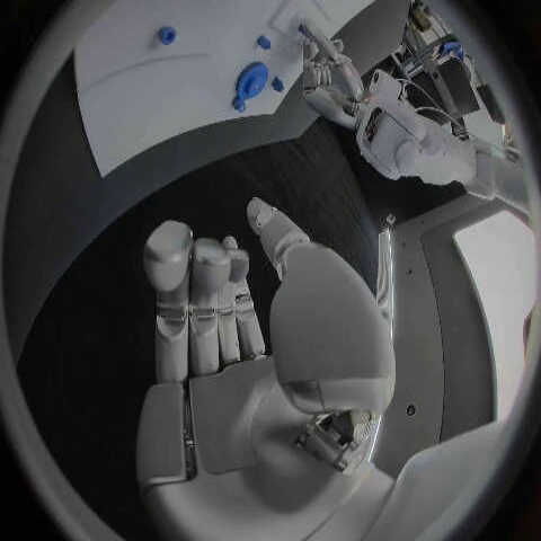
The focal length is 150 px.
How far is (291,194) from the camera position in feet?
3.43

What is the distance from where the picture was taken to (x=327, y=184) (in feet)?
4.65

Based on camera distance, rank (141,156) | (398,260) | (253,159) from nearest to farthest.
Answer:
(141,156) → (253,159) → (398,260)

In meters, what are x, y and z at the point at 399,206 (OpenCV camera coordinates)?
(2.333, -0.892, 1.959)

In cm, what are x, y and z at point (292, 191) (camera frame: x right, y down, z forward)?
(19.7, -47.2, 105.9)

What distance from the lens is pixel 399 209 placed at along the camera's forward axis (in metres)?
1.98

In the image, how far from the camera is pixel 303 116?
46.2 cm

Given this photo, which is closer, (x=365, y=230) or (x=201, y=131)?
(x=201, y=131)

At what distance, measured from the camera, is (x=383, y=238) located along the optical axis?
2.15 m

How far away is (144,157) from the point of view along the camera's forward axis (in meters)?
0.16

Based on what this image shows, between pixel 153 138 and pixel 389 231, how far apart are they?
10.227 feet

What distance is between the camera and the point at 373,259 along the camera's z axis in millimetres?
1904

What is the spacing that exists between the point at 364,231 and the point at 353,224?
395 millimetres

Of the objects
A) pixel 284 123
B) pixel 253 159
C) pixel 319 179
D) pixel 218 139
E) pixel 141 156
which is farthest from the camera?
pixel 319 179

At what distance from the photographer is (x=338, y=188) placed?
1.57 m

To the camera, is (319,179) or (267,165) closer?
(267,165)

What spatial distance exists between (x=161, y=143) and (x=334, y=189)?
1.70 m

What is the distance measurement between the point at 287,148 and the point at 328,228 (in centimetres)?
66.2

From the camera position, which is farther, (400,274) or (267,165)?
(400,274)

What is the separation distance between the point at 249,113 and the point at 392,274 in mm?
2214

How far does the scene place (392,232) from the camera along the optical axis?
81.67 inches

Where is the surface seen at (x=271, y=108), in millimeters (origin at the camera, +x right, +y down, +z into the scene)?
(12, -318, 292)

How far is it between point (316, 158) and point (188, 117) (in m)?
1.58
